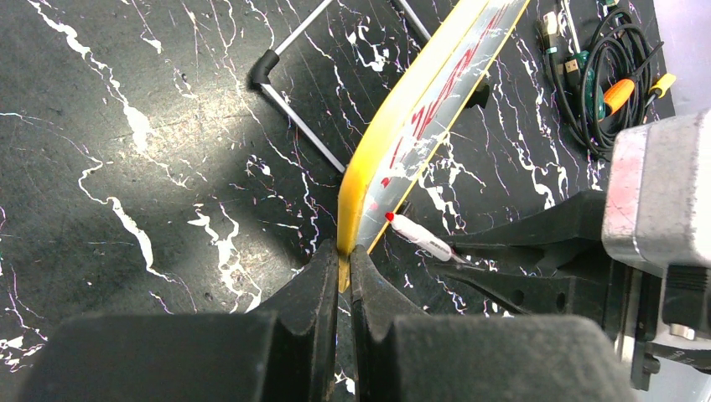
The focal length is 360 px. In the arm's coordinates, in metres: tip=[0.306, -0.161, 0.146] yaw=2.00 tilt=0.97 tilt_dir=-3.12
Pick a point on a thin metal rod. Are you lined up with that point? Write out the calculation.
Thin metal rod: pixel (267, 88)
Going straight down, the gripper lands at: (254, 226)
Offset right in the image ≈ 0.008 m
Offset up in the image ≈ 0.099 m
Image right, in the arm's axes = (cos(yaw), sin(yaw)) = (cos(2.00), sin(2.00)) = (-0.416, 0.909)
Image up, in the arm's axes = (-sin(yaw), cos(yaw)) = (-0.909, -0.416)
Move = offset right · image right + offset up · image up = 0.008 · (-0.416, 0.909) + 0.099 · (-0.909, -0.416) = (-0.093, -0.034) m
New position = tip + move = (0.306, -0.161) + (-0.093, -0.034) = (0.213, -0.195) m
Length of the move = √((-0.093)² + (-0.034)²) = 0.099 m
Lined up (within 0.02 m)? 0.099 ≥ 0.02, so no
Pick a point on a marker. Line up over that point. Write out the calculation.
Marker: pixel (413, 230)
Going straight down, the gripper lands at: (254, 226)
Offset right in the image ≈ 0.050 m
Offset up in the image ≈ 0.004 m
Image right, in the arm's axes = (cos(yaw), sin(yaw)) = (cos(2.00), sin(2.00)) = (-0.416, 0.909)
Image up, in the arm's axes = (-sin(yaw), cos(yaw)) = (-0.909, -0.416)
Move = offset right · image right + offset up · image up = 0.050 · (-0.416, 0.909) + 0.004 · (-0.909, -0.416) = (-0.024, 0.044) m
New position = tip + move = (0.306, -0.161) + (-0.024, 0.044) = (0.282, -0.117) m
Length of the move = √((-0.024)² + 0.044²) = 0.050 m
Already lined up (within 0.02 m)? 0.050 ≥ 0.02, so no
